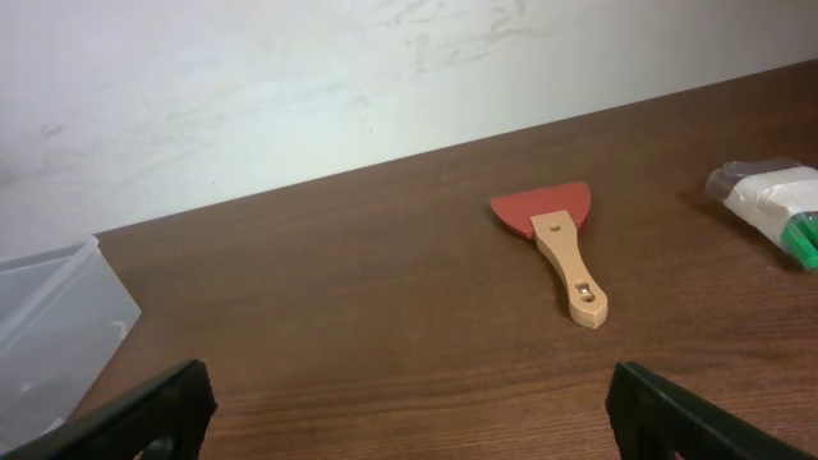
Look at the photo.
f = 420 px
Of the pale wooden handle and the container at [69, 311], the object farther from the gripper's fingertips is the container.
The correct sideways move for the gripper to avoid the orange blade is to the left.
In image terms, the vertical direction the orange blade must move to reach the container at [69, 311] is down.
